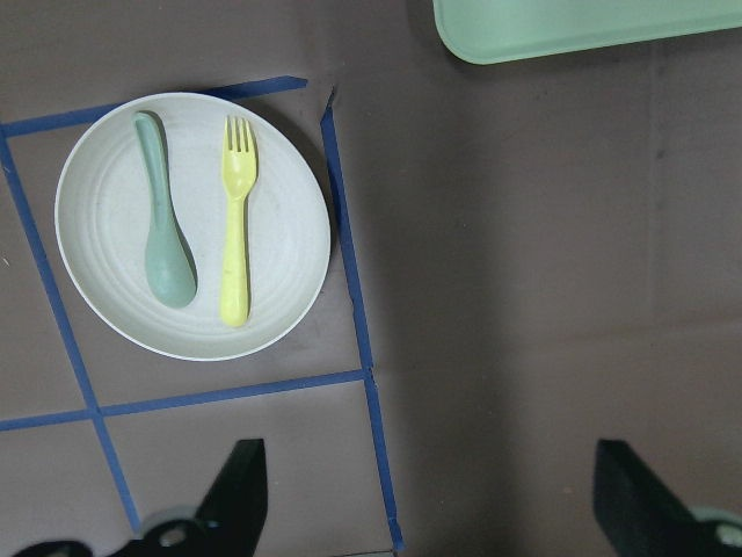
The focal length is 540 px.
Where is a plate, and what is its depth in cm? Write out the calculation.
Position in the image: (284, 232)
Endpoints: (91, 126), (292, 327)
Apparent size = √((292 - 91)² + (327 - 126)²) = 284 px
Real size ≈ 20.3 cm
Distance from the camera = focal length × real size / apparent size = 540 × 20.3 / 284 = 38.6 cm
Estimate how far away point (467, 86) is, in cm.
39.6
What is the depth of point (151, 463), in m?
0.50
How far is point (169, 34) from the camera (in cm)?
38.1
